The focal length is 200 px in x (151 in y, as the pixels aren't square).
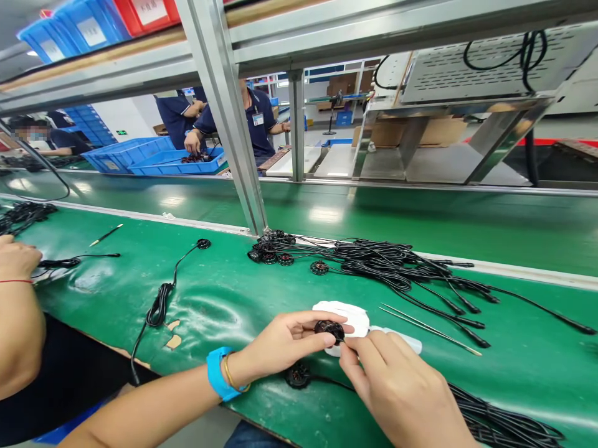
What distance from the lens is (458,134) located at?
1.192 meters

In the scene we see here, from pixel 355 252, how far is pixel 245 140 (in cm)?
37.4

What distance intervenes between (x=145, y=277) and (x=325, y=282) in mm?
432

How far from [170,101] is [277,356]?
198.7cm

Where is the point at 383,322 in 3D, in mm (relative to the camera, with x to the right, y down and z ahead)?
(140, 224, 366)

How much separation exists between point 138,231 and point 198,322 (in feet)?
1.608

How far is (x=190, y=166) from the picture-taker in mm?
985

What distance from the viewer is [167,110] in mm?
1355

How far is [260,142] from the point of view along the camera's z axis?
4.271ft

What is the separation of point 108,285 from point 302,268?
0.484 m

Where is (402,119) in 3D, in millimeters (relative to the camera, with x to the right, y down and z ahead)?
(525, -718, 1130)

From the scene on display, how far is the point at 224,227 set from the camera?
1.964ft

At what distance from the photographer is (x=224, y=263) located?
0.473m

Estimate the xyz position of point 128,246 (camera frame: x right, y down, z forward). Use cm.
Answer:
(-53.0, 9.2, 52.3)

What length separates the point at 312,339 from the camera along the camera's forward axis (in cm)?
25.0

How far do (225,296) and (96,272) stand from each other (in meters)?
0.391

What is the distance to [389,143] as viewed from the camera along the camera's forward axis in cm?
119.0

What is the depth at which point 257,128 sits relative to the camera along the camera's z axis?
1.211 metres
